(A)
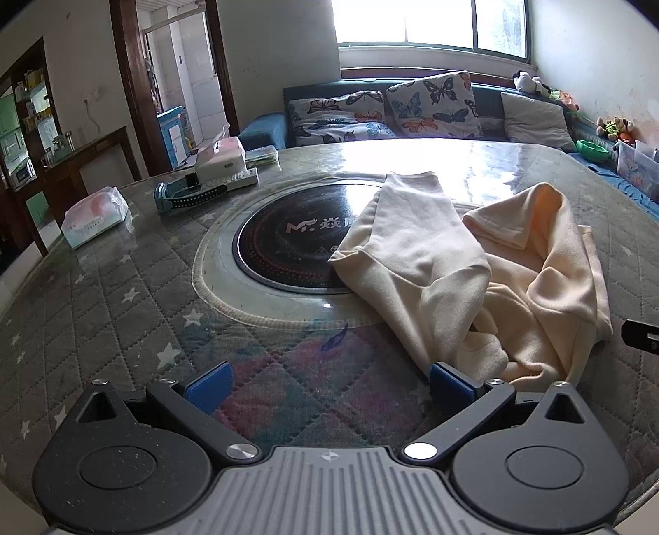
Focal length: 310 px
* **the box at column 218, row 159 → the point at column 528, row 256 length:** 0.49 m
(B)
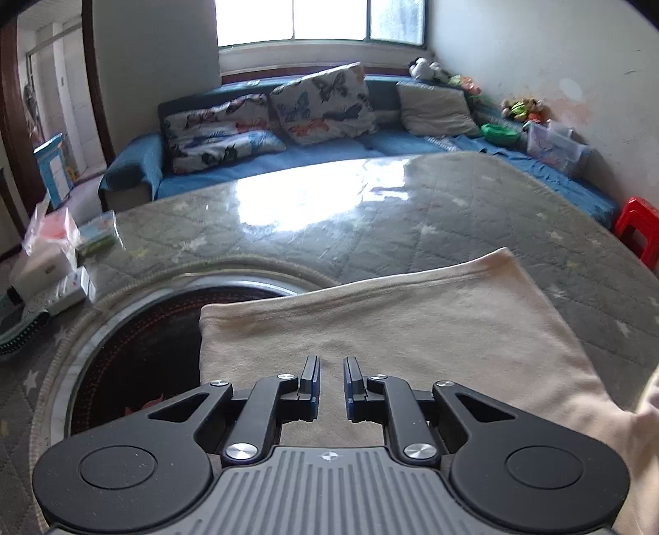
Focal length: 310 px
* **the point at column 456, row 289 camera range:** 0.25 m
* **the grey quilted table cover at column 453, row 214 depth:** 0.36 m
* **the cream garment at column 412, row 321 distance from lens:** 0.23 m
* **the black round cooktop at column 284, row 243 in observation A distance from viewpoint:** 0.34 m
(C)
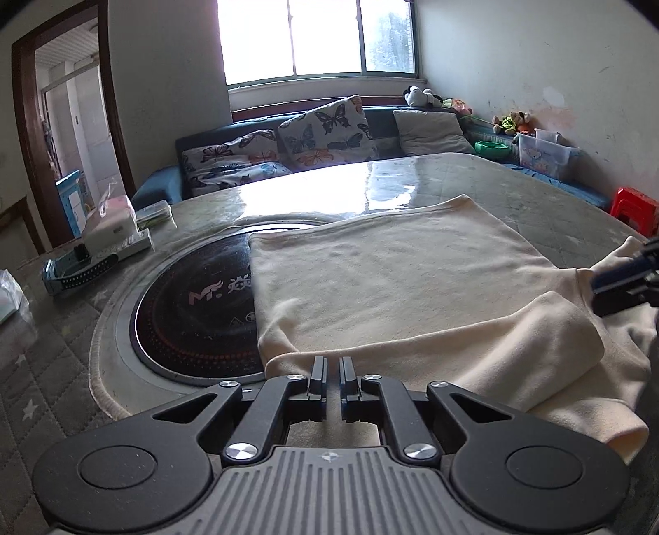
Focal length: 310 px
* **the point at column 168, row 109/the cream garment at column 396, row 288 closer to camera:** The cream garment at column 396, row 288
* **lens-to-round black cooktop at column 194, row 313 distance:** 0.26 m
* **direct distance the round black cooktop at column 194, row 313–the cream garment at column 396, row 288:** 0.18 m
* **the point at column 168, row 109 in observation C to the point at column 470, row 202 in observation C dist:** 2.08 m
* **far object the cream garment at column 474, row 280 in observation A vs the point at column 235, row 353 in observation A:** The point at column 235, row 353 in observation A
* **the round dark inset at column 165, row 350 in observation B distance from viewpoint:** 0.21 m
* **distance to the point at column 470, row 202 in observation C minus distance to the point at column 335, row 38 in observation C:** -1.89 m
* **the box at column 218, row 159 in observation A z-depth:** 0.47 m
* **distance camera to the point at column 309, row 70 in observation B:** 1.90 m
